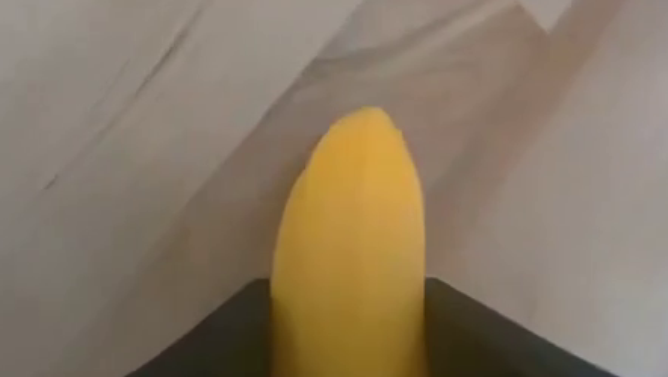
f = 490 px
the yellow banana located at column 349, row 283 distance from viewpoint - 0.093 meters
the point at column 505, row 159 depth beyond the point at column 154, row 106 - 0.031 meters
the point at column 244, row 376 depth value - 0.075 meters
